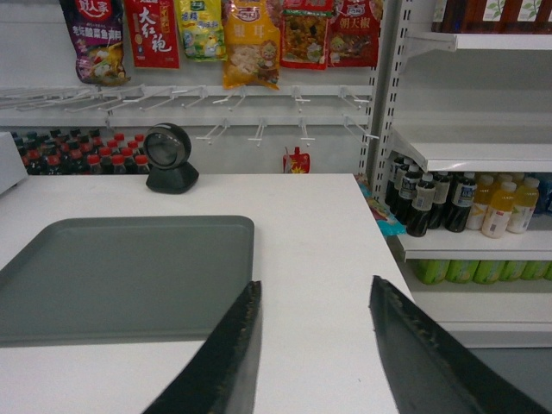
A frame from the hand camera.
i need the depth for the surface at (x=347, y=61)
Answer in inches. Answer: About 42 inches
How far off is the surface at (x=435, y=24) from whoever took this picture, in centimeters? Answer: About 98 centimeters
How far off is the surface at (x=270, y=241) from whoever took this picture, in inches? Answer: About 22 inches
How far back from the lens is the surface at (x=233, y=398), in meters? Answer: About 0.07 meters
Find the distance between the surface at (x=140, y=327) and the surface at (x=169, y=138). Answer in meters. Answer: About 0.38 meters
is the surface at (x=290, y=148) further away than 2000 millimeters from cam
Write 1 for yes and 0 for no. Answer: 0
